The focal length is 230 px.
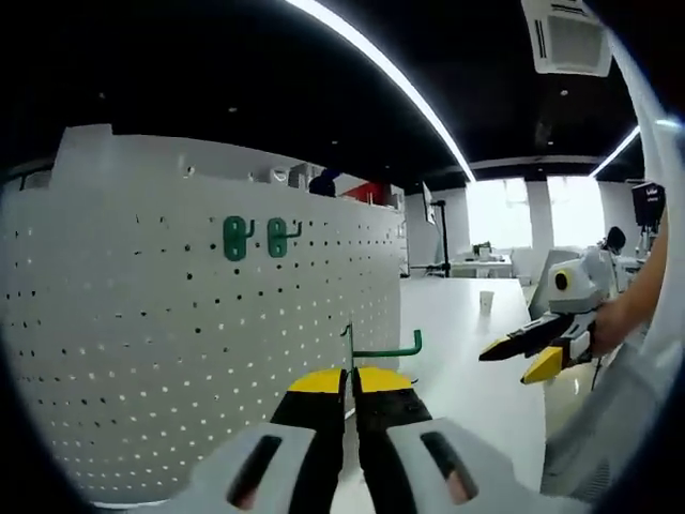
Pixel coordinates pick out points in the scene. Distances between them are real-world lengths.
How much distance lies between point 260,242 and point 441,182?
18.908 ft

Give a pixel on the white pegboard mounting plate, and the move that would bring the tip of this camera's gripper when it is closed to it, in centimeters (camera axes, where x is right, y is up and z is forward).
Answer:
(161, 353), offset (-16.4, -3.3, 1.7)

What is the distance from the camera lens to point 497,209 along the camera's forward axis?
454.9cm

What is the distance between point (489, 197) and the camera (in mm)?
4636

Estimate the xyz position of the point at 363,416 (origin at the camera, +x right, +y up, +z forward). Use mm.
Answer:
(6, -50, 62)

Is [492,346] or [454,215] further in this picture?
[454,215]

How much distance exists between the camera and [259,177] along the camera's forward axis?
2.595 meters

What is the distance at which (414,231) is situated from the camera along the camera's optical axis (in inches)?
204.30

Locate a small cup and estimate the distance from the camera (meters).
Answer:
(487, 303), 0.842 meters

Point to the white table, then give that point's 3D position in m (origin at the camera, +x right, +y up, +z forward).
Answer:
(471, 364), at (0.319, -0.259, 0.465)

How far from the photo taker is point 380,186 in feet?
15.464

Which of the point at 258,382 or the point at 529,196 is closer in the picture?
the point at 258,382

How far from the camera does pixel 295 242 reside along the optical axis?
0.268m

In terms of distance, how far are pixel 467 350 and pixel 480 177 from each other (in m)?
5.624

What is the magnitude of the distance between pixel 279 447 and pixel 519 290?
1537 mm

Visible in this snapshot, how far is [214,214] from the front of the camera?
0.189 meters

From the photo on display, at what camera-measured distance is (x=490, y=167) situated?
4247 mm

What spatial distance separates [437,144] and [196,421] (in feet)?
14.237

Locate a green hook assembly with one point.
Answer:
(383,352)

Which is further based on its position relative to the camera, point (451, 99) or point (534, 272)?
point (534, 272)

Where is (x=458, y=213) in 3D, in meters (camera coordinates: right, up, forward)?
(2.797, 1.188, 5.009)
